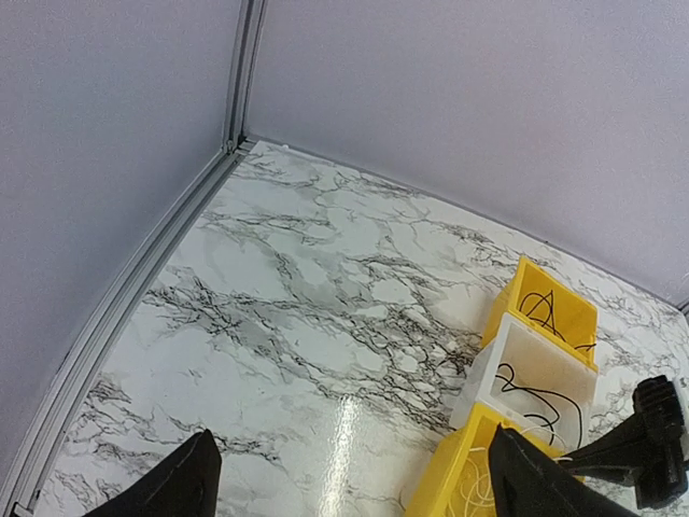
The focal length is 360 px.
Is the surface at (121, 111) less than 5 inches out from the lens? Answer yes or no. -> No
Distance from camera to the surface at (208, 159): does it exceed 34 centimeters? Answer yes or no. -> Yes
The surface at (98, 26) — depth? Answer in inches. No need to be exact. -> 8 inches or so.
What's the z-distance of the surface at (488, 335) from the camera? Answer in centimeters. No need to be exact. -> Approximately 40 centimeters.
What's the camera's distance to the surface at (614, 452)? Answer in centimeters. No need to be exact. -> 21 centimeters or so.
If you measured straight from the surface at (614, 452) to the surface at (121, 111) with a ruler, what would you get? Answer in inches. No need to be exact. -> Roughly 21 inches in a straight line.
